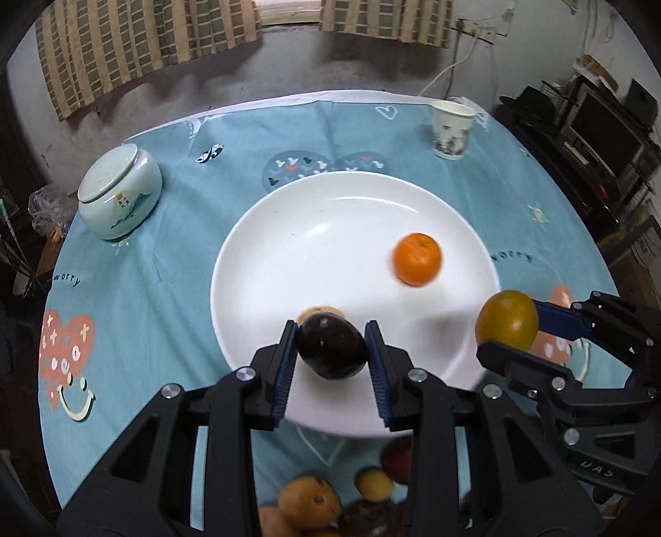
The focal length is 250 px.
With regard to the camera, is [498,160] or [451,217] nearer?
[451,217]

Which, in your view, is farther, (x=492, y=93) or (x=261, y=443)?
(x=492, y=93)

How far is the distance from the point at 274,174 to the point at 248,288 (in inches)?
6.55

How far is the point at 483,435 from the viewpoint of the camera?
5.0 centimetres

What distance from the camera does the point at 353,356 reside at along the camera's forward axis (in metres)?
0.105

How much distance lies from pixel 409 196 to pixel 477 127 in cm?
33.0

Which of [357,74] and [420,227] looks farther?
[357,74]

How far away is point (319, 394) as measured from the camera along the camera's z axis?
0.173 meters

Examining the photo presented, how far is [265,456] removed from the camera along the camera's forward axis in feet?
0.490

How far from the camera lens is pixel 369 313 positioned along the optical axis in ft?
0.701

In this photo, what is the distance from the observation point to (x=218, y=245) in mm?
249

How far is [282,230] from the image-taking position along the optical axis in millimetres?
251

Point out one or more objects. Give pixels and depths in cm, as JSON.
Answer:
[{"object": "dark plum", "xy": [333, 351], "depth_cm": 10.3}]

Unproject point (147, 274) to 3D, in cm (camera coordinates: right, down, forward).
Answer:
(-19.7, 1.3, 22.3)

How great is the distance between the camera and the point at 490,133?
0.399 metres

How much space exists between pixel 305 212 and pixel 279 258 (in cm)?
5.8

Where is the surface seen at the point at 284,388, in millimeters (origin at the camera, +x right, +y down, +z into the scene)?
(-17, 46, 83)

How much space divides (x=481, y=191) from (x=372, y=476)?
359 mm
